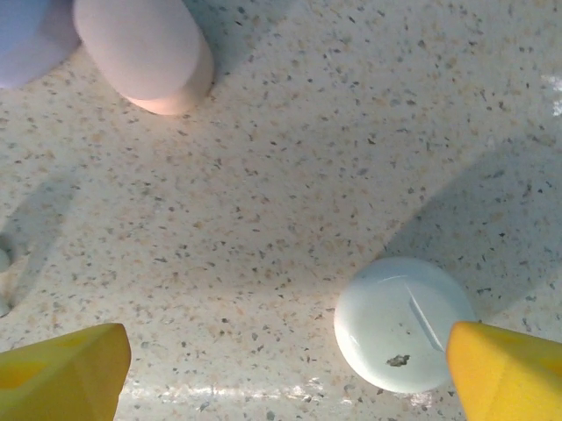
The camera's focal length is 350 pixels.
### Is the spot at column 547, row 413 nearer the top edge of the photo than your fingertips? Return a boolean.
false

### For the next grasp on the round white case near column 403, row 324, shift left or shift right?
right

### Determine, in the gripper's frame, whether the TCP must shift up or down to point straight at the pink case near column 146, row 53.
up

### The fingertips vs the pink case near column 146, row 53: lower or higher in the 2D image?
lower

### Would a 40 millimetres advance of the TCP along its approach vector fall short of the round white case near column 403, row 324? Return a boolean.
false

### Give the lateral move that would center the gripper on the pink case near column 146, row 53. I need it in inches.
left 2.0

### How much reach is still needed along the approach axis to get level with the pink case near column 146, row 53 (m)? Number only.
0.071

